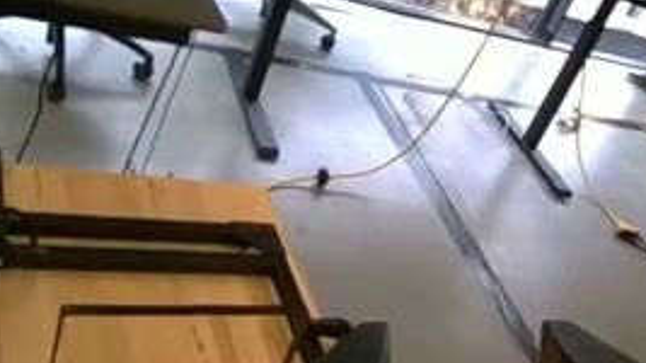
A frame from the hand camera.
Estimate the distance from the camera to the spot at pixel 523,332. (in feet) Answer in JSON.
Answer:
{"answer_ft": 8.7}
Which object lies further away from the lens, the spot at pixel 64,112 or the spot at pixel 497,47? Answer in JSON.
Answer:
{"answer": "spot at pixel 497,47"}
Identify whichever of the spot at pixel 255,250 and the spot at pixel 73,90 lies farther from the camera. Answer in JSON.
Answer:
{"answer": "spot at pixel 73,90"}
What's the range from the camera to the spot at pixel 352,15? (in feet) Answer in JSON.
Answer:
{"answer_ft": 14.9}
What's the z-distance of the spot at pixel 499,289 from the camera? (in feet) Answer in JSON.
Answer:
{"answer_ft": 9.3}
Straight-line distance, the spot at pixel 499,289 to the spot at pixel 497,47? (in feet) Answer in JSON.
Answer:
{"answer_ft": 8.4}
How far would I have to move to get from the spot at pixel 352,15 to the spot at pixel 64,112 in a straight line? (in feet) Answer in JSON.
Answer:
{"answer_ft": 7.1}
